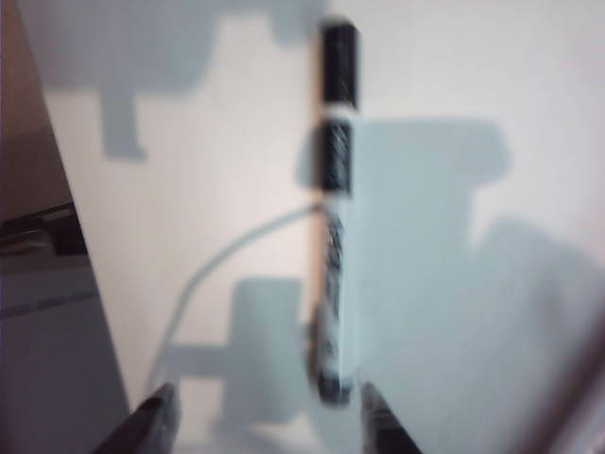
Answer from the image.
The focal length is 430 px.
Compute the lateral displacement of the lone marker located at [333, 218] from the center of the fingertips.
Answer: 1.7 centimeters right to line up with the lone marker located at [333, 218].
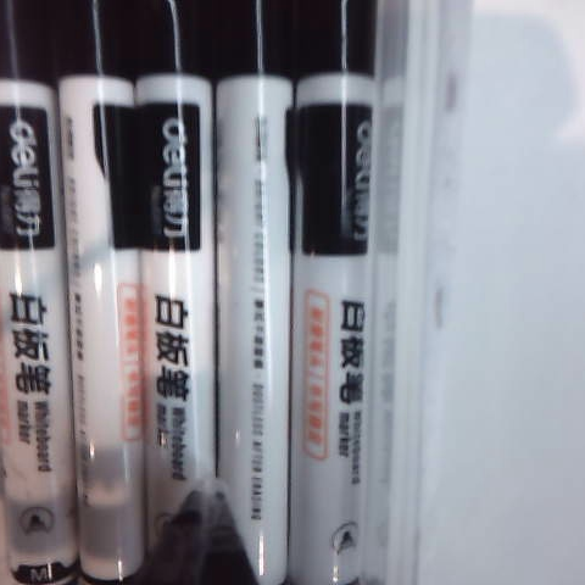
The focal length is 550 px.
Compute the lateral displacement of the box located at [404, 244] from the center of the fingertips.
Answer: 3.6 centimeters right to line up with the box located at [404, 244].
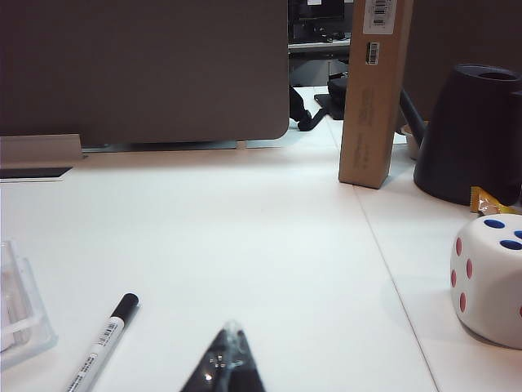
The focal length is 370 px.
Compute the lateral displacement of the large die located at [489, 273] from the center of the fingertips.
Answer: 17.6 centimeters right to line up with the large die located at [489, 273].
